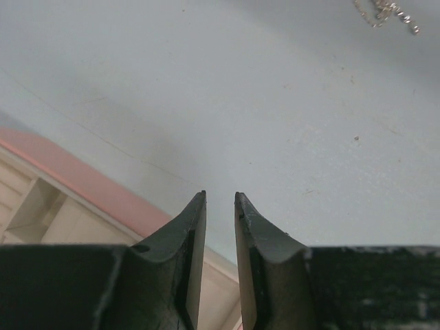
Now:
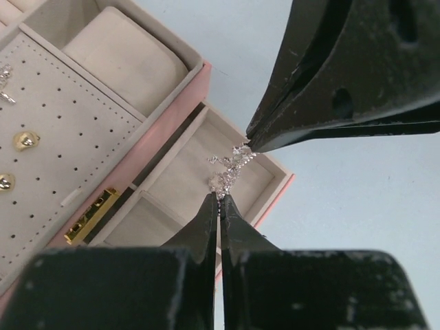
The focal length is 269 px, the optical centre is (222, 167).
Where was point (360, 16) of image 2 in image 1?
moved
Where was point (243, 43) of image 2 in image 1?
[210, 151]
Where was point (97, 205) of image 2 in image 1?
out of view
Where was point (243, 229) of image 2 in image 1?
on the gripper
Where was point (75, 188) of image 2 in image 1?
out of view
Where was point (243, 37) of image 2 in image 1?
[210, 144]
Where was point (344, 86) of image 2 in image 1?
moved
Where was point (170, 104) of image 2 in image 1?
hidden
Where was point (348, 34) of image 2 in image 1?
moved
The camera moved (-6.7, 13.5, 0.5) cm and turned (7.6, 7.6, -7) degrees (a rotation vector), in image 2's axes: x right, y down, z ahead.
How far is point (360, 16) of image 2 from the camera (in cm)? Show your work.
Match in image 1: it moved, so can't triangulate
Estimated depth: about 4.5 cm
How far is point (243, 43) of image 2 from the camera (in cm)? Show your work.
Match in image 1: (210, 151)
Lens distortion: small
Without the rotation = (210, 151) rotated by (-7.6, -7.6, 7) degrees = (174, 183)
Parallax in y = 183 - 43 = 140 px
Pixels from centre = 183 - 167 = 16 px
Depth = (focal length * move down - pixels from centre * move ahead) / parallax = (269 * 13.5 - 16 * 0.5) / 140 = (3631.5 - 8) / 140 = 3623.5 / 140 = 25.9 cm
